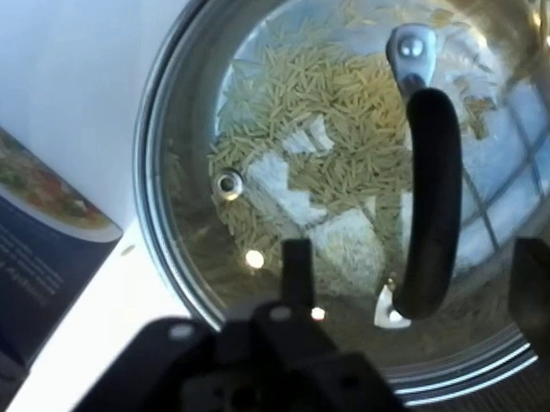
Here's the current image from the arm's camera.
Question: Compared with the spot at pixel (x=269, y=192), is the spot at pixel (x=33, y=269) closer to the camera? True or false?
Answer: true

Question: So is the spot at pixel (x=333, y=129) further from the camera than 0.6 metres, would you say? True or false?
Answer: false

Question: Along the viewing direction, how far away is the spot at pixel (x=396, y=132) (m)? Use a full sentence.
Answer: The camera is separated from the spot at pixel (x=396, y=132) by 0.305 metres.

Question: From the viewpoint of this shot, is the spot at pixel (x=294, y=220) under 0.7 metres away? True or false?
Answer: true

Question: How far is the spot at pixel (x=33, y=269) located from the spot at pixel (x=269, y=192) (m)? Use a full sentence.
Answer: The 3D distance between the spot at pixel (x=33, y=269) and the spot at pixel (x=269, y=192) comes to 0.115 metres.

